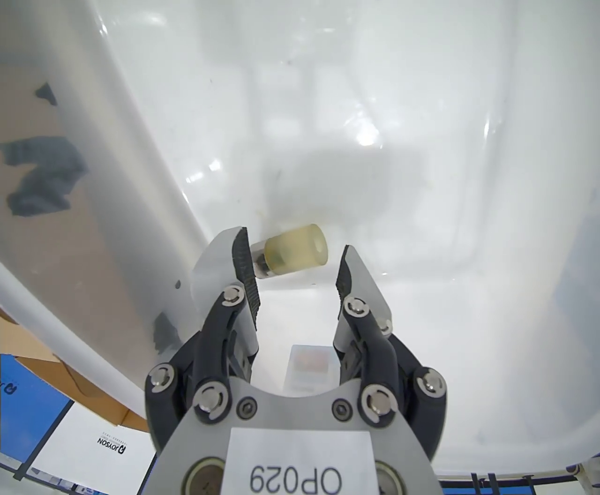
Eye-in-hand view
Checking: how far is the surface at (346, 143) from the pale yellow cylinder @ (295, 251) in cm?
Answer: 6.1
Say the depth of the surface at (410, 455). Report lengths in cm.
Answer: 5.0
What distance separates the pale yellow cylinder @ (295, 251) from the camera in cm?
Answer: 12.2
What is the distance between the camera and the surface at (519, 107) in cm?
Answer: 8.9
